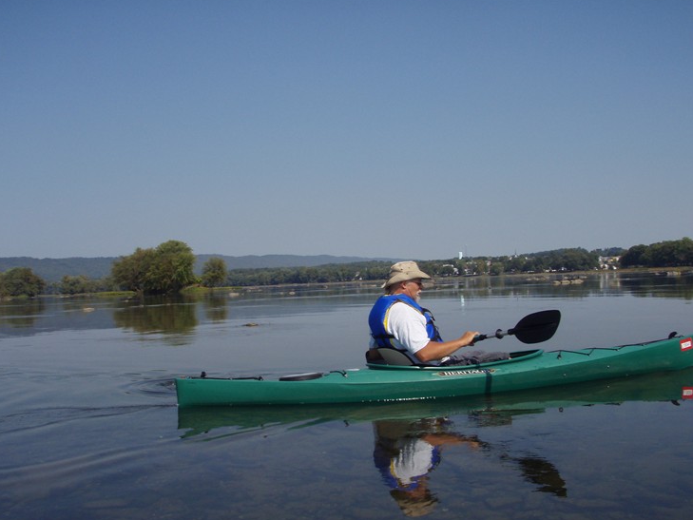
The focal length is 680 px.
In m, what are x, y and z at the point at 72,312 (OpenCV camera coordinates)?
(-16.96, 3.25, 42.24)

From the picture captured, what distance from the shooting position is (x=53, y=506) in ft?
17.8

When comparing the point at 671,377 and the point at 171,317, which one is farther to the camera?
the point at 171,317

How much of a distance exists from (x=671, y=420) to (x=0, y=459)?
7156 mm

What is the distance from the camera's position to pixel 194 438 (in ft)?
24.8

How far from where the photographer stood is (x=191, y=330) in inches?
906

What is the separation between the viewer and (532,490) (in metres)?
5.37

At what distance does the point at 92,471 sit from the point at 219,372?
6.32m

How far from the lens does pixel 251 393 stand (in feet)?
28.8

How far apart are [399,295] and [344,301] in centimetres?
3317

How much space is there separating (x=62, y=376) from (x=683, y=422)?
10.4 metres

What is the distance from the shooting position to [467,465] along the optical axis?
6075 millimetres

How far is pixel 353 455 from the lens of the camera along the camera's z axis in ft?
21.7

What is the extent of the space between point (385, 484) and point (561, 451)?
189 centimetres

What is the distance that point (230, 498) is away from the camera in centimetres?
549

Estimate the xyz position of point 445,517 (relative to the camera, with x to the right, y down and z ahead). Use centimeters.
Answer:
(71, 185, 486)

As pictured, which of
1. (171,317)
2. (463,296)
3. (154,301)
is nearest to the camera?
(171,317)

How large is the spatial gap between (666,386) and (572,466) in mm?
4370

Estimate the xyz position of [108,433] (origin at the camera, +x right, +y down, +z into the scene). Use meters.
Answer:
(-2.75, 2.02, 7.88)

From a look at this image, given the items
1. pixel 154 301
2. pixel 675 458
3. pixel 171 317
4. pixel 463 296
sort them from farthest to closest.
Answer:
pixel 154 301 → pixel 463 296 → pixel 171 317 → pixel 675 458

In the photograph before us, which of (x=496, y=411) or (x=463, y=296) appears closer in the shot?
(x=496, y=411)

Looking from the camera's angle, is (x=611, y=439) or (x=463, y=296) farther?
(x=463, y=296)

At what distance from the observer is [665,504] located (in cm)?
495
